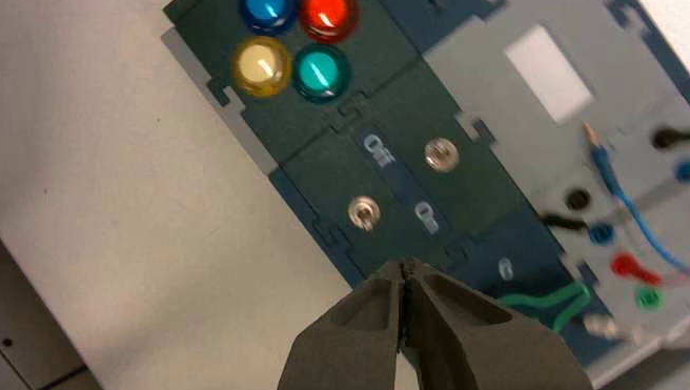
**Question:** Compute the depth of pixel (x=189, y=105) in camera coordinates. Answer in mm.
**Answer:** 355 mm or so.

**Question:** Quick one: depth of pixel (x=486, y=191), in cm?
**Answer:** Roughly 24.7 cm from the viewpoint.

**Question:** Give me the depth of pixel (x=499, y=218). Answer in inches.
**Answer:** Close to 9.7 in.

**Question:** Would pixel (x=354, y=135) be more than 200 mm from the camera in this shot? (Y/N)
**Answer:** Y.

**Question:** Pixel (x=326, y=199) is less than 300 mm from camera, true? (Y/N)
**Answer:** Y.

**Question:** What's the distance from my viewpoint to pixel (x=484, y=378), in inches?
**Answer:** I'd estimate 2.8 in.

